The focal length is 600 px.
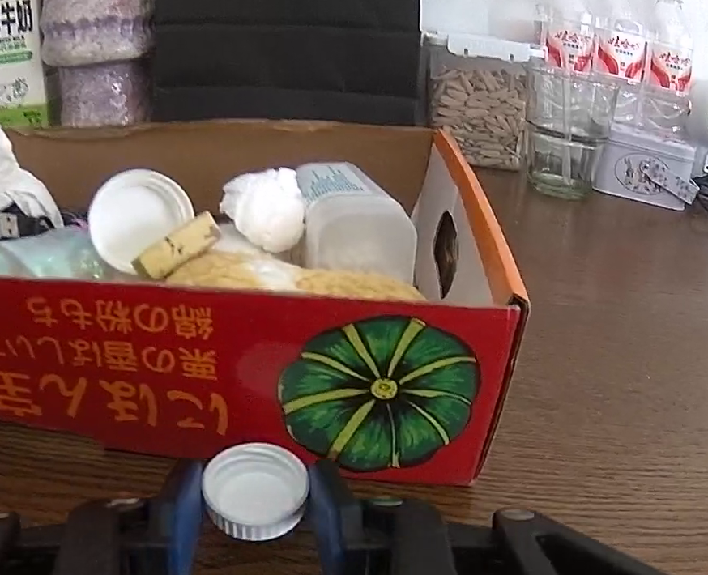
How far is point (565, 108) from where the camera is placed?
519mm

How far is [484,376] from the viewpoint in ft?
0.561

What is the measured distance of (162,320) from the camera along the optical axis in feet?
0.538

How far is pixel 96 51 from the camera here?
1.743 ft

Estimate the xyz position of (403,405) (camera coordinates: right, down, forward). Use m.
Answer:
(0.015, 0.035, 0.176)

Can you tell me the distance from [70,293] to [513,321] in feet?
0.412

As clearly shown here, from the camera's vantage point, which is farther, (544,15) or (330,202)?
(544,15)

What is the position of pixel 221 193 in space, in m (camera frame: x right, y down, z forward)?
(-0.085, -0.061, 0.383)

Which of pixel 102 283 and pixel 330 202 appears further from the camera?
pixel 330 202

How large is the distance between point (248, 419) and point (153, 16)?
0.525m

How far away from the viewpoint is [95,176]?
1.244 feet

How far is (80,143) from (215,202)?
10.2 cm

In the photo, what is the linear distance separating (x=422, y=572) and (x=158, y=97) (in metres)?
0.567

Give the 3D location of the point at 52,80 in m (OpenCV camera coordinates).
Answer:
(-0.330, -0.242, 0.592)

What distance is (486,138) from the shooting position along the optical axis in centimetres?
55.7

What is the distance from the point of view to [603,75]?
565mm

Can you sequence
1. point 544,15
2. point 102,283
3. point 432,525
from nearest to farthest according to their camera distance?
point 432,525, point 102,283, point 544,15

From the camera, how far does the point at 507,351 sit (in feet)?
0.552

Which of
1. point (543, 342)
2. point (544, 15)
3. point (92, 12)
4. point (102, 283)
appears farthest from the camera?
point (544, 15)

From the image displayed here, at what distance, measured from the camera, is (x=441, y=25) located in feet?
2.000

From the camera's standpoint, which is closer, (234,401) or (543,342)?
(234,401)

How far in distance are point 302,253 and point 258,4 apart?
37.0 centimetres

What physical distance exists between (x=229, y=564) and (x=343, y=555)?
8.8cm
